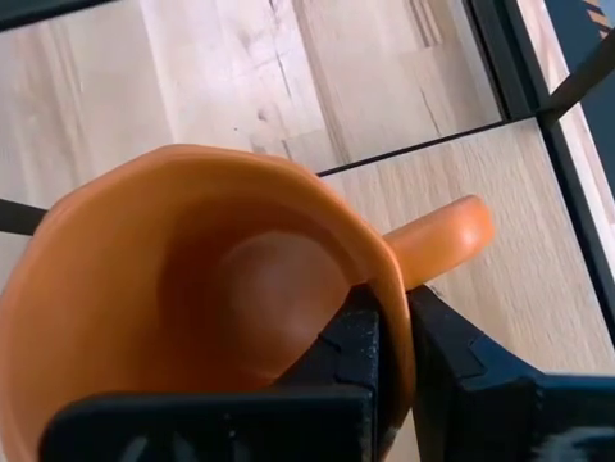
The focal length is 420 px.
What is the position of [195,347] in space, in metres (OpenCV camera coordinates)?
(-0.034, 0.036, 0.132)

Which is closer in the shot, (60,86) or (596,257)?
(596,257)

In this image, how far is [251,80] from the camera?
0.244m

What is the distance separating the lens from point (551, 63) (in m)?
0.208

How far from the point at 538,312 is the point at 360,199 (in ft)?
0.298

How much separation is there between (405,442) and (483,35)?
0.213 metres

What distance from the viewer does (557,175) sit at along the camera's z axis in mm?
176

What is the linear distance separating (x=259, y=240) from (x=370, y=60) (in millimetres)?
151

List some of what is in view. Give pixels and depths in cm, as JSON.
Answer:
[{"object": "handle", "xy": [445, 238], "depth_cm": 9.9}]

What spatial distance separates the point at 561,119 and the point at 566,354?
125 mm

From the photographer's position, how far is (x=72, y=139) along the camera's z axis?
0.256 m

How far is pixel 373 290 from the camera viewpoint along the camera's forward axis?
0.094 meters

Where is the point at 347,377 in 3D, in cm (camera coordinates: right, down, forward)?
(0.6, 2.2, 6.1)

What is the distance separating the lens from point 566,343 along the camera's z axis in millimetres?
165

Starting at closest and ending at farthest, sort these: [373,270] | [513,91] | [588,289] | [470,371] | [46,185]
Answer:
[470,371] < [373,270] < [588,289] < [513,91] < [46,185]

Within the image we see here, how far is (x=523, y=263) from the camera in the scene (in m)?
0.171

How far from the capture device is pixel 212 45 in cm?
25.0

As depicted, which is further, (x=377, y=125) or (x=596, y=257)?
(x=377, y=125)
